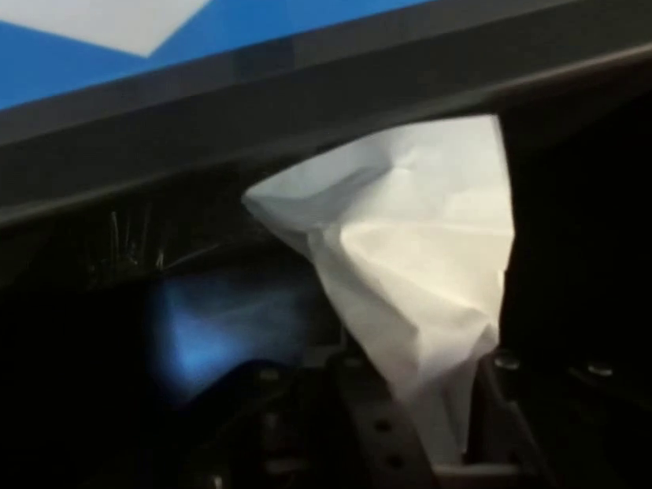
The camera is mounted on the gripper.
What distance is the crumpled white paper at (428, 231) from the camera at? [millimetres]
129 millimeters.
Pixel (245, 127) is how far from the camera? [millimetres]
122 millimeters.
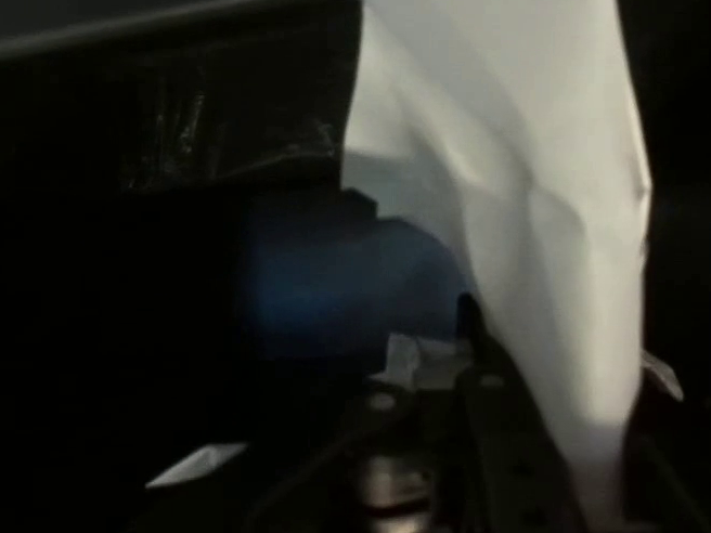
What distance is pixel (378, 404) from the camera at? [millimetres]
120 millimeters.
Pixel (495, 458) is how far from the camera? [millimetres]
97 millimeters.
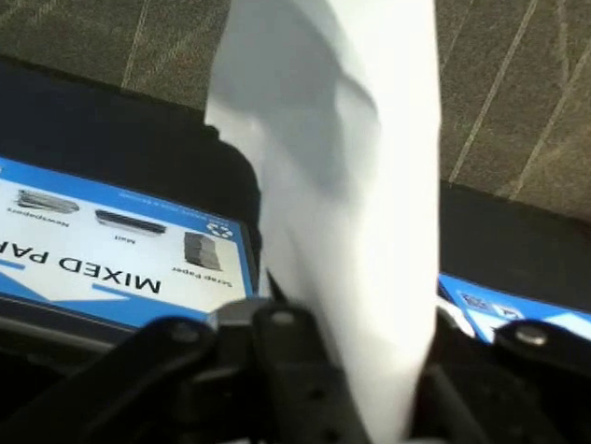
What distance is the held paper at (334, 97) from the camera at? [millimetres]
121 millimeters.
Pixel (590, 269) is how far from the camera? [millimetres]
896 millimeters.
